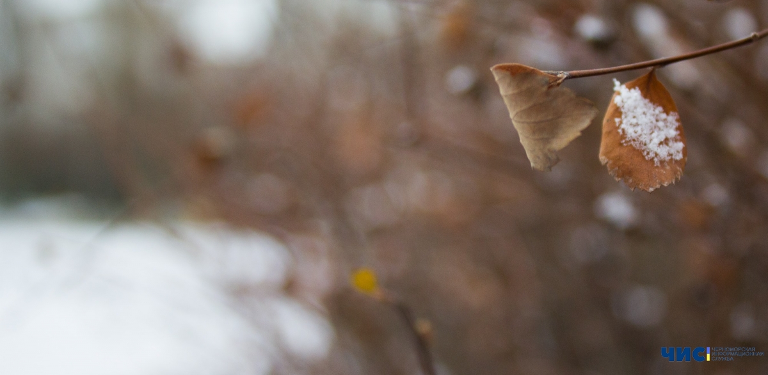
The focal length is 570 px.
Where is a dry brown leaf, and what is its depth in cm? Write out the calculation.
Pixel: (650, 141)
Opposite edges: (641, 77), (646, 191)
Span in the image = √((646 − 641)² + (191 − 77)²) = 114 px
Actual span ≈ 2.4 cm
Depth = focal length × actual span / span in the image = 570 × 2.4 / 114 = 12.0 cm
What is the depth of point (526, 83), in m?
0.120
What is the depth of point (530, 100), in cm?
12.0
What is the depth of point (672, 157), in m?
0.120
